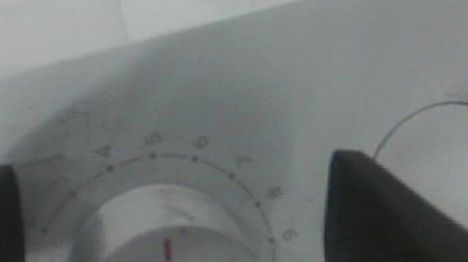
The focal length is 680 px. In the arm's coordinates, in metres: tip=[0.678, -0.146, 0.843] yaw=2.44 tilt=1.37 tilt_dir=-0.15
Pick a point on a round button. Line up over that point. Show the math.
Round button: at (445, 167)
Spot straight below the gripper: (158, 207)
Error right in the image ≈ 0.000 m
Error up in the image ≈ -0.013 m, after correcting for the viewing angle (in raw pixels, the point is above the landing spot)
Image right, in the arm's axes = (cos(yaw), sin(yaw)) = (cos(2.44), sin(2.44)) = (-0.764, 0.645)
Image up, in the arm's axes = (-sin(yaw), cos(yaw)) = (-0.645, -0.764)
Move = error right * image right + error up * image up = 0.000 * (-0.764, 0.645) + (-0.013) * (-0.645, -0.764) = (0.008, 0.010) m
New position = tip + move = (0.678, -0.146) + (0.008, 0.010) = (0.686, -0.136) m
Length of the move = sqrt(0.008^2 + 0.010^2) = 0.013 m
Lined up to begin with (within 0.02 m)? 0.013 < 0.02, so yes
